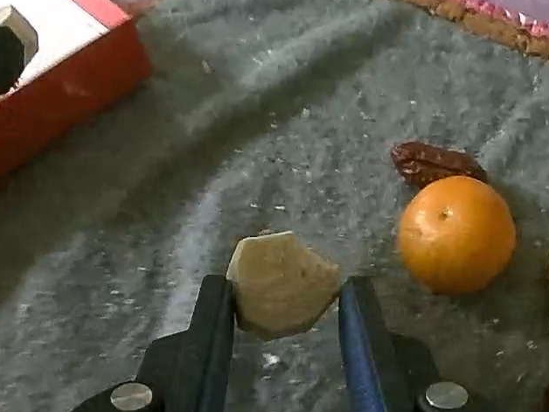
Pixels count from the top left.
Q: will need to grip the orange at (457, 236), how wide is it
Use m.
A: 0.033 m
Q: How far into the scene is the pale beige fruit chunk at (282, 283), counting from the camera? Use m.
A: 0.119 m
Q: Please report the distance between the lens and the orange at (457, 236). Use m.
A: 0.138 m
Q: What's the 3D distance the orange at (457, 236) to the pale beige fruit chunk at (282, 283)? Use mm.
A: 51 mm
